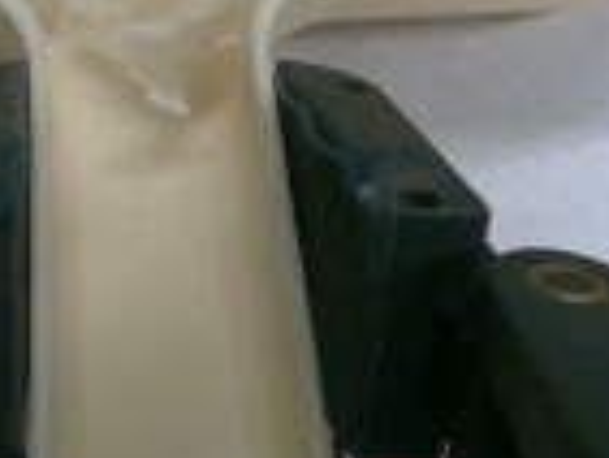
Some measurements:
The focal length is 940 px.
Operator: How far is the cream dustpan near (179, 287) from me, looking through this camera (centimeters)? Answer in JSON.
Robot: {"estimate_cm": 10}
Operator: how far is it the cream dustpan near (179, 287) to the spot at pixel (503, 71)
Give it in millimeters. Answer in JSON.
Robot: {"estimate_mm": 62}
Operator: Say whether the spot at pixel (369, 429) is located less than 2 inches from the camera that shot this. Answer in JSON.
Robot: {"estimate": false}
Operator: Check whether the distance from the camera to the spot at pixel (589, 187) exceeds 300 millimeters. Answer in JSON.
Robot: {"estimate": false}
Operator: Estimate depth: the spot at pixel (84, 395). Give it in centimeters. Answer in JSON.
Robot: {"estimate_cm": 9}
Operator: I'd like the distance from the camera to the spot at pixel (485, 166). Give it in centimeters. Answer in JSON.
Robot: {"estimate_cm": 13}
